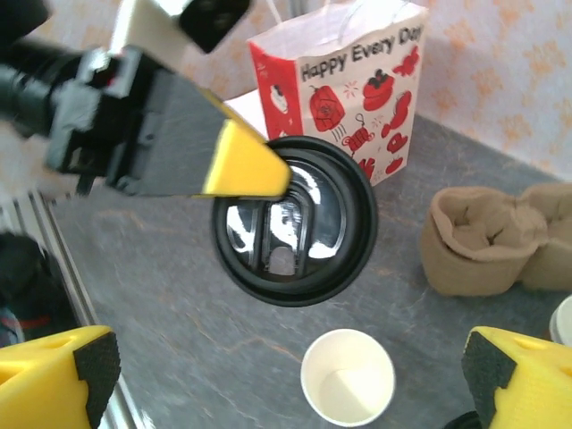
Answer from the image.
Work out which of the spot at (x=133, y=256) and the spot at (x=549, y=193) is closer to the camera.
Should be the spot at (x=549, y=193).
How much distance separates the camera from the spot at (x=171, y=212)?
That's 637mm.
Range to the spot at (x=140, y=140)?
Close to 167mm.
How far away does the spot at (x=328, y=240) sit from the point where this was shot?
I'd estimate 169mm.
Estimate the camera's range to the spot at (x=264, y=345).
Estimated at 453mm.
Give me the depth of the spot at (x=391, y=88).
Roughly 484mm from the viewpoint.
